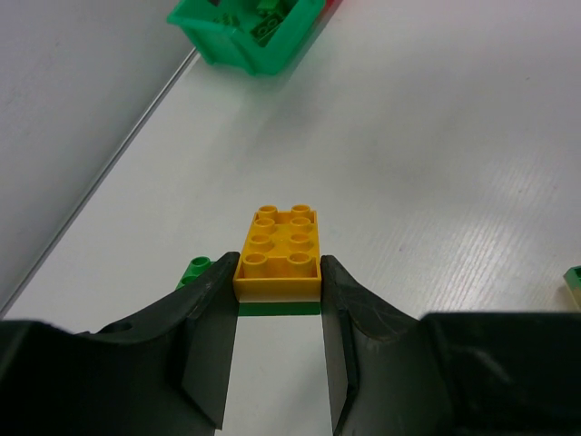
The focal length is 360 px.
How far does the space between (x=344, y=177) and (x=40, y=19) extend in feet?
1.473

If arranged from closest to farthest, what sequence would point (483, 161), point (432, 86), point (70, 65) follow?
point (483, 161) → point (432, 86) → point (70, 65)

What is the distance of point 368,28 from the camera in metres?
0.433

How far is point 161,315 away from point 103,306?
40.0cm

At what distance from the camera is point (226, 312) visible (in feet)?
0.392

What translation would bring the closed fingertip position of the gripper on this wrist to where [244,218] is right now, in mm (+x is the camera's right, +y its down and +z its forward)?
(-47, -21, 241)

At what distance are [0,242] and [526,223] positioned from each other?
2.165ft

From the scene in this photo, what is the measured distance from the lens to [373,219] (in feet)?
1.084

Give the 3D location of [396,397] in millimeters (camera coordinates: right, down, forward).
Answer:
(14, 24, 49)

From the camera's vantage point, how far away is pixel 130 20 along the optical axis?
0.533m

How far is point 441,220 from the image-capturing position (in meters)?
0.305

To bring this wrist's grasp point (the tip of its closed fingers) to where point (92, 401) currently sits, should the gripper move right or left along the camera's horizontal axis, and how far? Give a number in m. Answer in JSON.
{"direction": "left", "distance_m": 0.022}

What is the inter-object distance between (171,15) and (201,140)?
17.6 cm

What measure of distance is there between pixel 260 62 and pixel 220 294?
0.394 m

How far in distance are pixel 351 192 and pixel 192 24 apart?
0.998 feet

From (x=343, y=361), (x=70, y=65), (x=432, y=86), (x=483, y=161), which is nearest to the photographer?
(x=343, y=361)

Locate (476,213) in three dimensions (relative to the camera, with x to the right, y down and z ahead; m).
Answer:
(0.154, -0.008, 0.296)

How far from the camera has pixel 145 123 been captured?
1.862ft

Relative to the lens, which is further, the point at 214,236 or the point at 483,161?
the point at 214,236

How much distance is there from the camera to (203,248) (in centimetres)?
39.6

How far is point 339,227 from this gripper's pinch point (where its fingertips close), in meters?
0.198

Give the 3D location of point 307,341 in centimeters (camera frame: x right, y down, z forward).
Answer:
(1.2, 10.4, 30.9)

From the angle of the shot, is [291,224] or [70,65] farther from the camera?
[70,65]

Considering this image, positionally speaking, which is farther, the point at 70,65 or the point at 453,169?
the point at 70,65

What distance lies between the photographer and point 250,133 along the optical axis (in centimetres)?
43.9

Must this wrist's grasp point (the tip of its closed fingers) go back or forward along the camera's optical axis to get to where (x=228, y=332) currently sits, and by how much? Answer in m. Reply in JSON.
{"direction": "back", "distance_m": 0.028}

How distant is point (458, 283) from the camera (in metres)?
0.280
